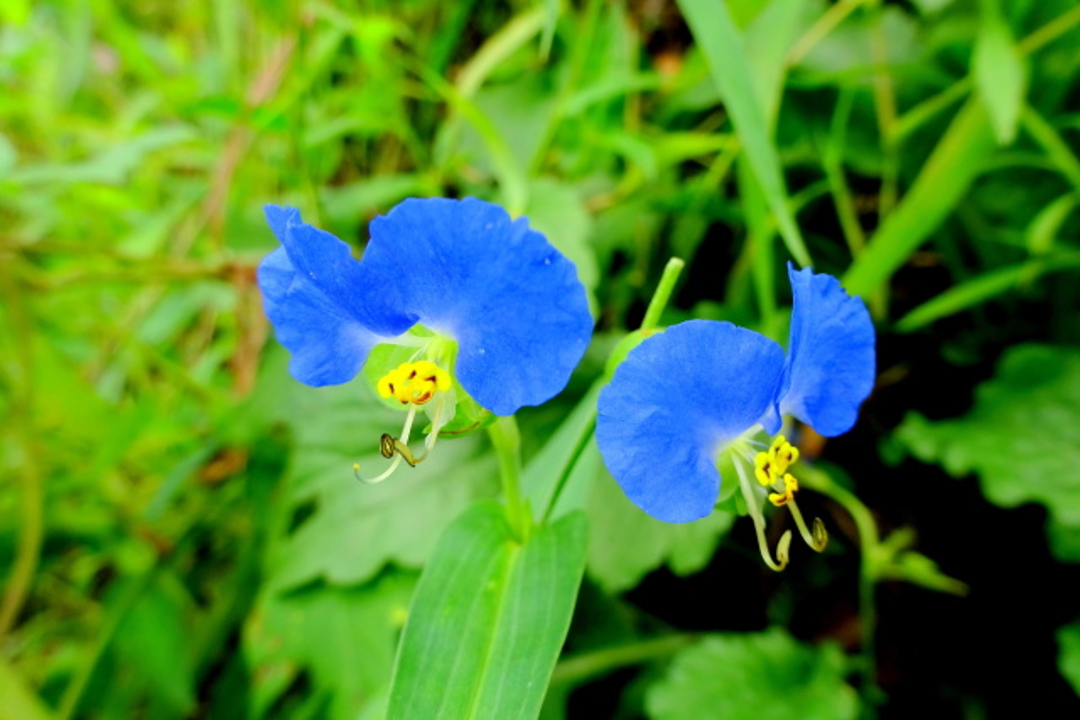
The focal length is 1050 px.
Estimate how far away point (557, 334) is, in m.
0.068
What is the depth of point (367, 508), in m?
0.129
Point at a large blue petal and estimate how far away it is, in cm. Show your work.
Pixel: (486, 295)
Edge pixels: (397, 206), (567, 378)
Apparent size = √((567 − 397)² + (378 − 206)²) = 242 px
True size ≈ 1.6 cm
Depth = focal length × true size ÷ apparent size = 1050 × 1.6 ÷ 242 = 6.9 cm
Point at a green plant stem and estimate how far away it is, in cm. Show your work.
Pixel: (645, 326)
Edge pixels: (544, 521), (679, 258)
Apparent size = √((679 − 544)² + (521 − 258)²) = 296 px
True size ≈ 2.2 cm
Depth = focal length × true size ÷ apparent size = 1050 × 2.2 ÷ 296 = 7.8 cm
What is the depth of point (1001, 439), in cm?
11.8
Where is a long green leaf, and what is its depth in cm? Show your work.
Pixel: (927, 199)
Edge pixels: (856, 294), (988, 117)
Apparent size = √((988 − 856)² + (294 − 117)²) = 221 px
True size ≈ 2.5 cm
Depth = focal length × true size ÷ apparent size = 1050 × 2.5 ÷ 221 = 11.9 cm
